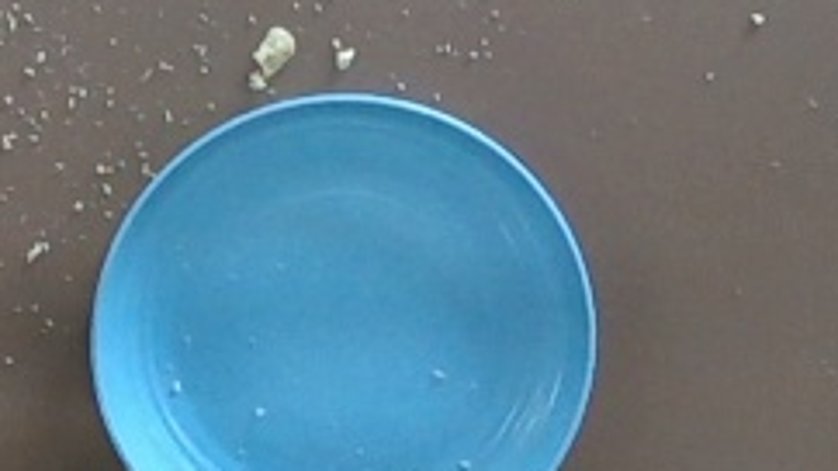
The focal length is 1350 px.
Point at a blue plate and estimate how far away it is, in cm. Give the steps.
Location: (344, 303)
Edge pixels: (95, 339), (593, 339)
Span in pixels = 593 - 95 = 498 px
True span ≈ 19.6 cm
Distance = focal length × true span / span in pixels = 1350 × 19.6 / 498 = 53.1 cm
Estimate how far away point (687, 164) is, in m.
0.54
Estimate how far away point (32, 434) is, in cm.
55.7
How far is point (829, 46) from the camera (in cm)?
53.4
